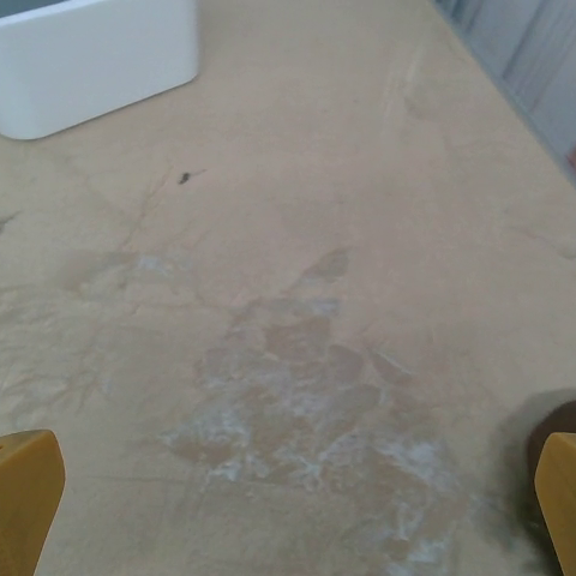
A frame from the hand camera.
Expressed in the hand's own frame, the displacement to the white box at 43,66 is 119 mm to the left, 65 mm up and 168 mm forward.
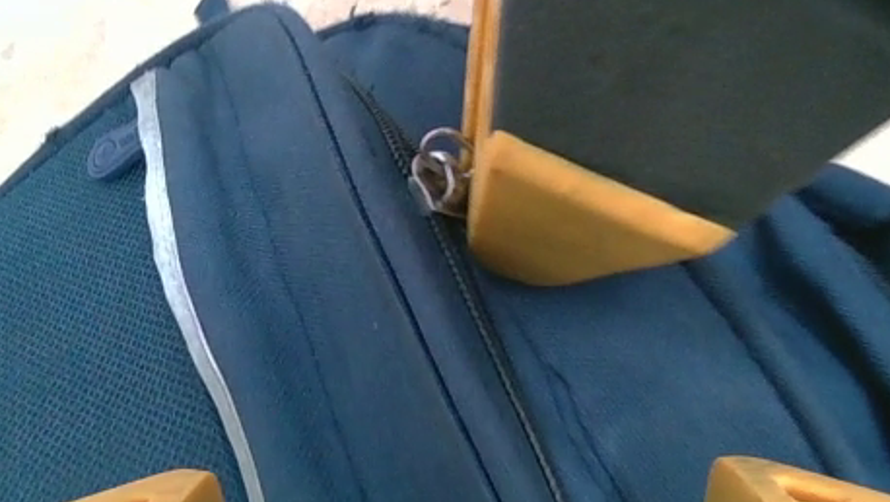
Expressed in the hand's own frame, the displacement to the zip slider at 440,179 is 3 mm to the left, 24 mm up and 44 mm forward.
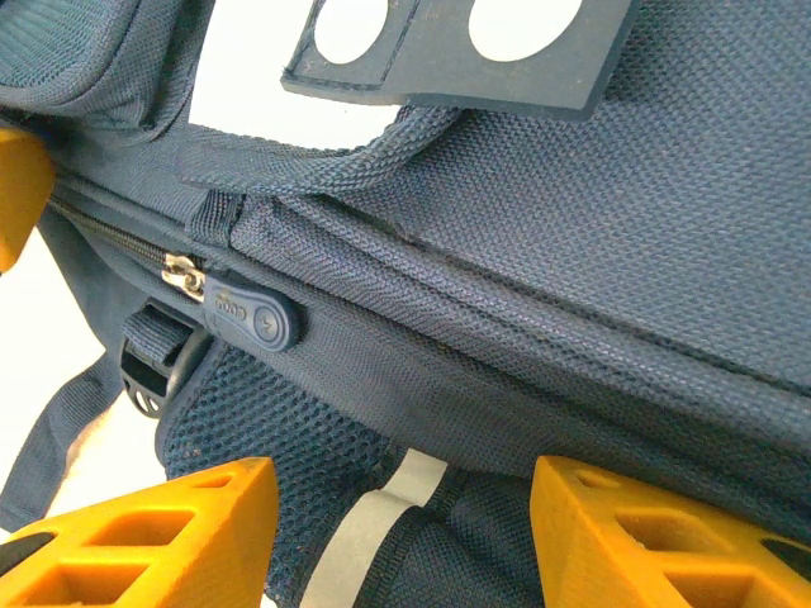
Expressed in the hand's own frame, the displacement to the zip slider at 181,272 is 59 mm to the left, 21 mm up and 50 mm forward.
